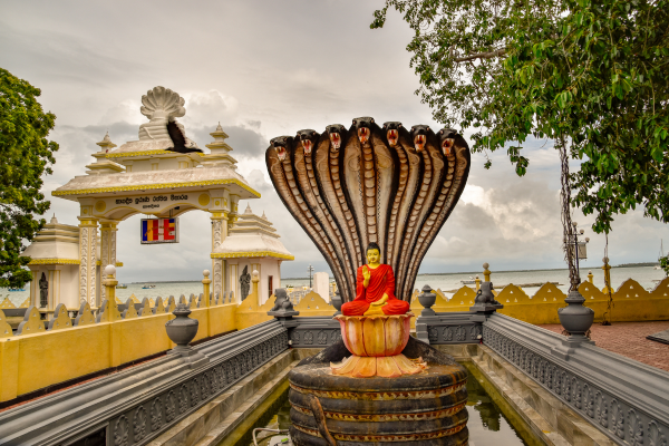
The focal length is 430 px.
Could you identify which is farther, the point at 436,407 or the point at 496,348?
the point at 496,348

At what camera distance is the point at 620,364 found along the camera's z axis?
374cm

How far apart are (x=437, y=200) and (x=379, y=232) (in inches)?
31.3

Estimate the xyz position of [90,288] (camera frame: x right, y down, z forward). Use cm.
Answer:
(-1035, 277, 1834)

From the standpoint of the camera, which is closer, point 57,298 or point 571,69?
point 571,69

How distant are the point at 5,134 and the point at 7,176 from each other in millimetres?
1493

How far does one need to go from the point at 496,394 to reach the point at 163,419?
16.7ft

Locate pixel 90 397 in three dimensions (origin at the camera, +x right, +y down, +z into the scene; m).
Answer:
(-1.89, 1.36, 3.35)

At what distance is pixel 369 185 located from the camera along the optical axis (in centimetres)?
500

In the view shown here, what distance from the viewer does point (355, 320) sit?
13.9 feet

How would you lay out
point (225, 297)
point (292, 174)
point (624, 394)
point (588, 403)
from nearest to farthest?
1. point (624, 394)
2. point (588, 403)
3. point (292, 174)
4. point (225, 297)

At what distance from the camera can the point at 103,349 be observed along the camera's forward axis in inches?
338

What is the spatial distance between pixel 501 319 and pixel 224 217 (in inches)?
476

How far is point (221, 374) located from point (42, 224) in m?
16.5

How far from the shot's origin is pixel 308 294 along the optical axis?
12.1 m

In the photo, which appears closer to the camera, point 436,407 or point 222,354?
point 436,407

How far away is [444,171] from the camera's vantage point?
4996mm

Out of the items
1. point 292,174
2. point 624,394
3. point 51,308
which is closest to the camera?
point 624,394

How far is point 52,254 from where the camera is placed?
17.8 m

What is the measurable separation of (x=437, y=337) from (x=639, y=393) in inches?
251

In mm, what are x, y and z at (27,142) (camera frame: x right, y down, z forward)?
(-11065, -2912, 15547)

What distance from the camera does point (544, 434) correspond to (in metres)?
4.51

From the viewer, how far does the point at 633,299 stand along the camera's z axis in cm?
1199
